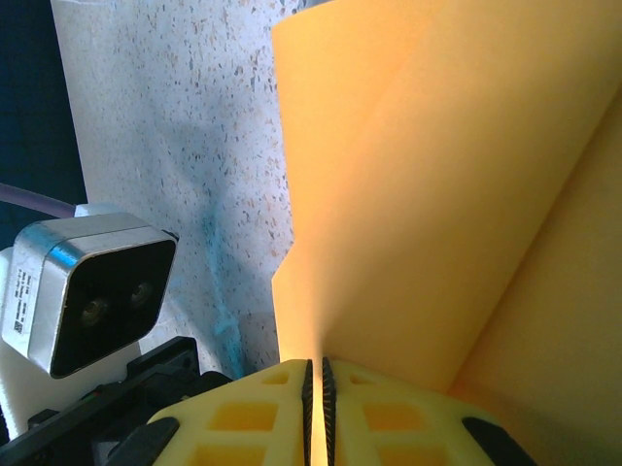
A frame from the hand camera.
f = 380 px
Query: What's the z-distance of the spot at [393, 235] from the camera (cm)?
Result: 7.8 cm
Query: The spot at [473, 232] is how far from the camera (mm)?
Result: 67 mm
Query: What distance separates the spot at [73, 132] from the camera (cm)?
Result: 55.4 cm
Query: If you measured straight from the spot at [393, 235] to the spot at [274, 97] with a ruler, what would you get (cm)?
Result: 6.2 cm
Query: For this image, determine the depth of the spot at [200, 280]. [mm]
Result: 202 mm
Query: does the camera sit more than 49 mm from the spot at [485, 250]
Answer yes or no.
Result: Yes
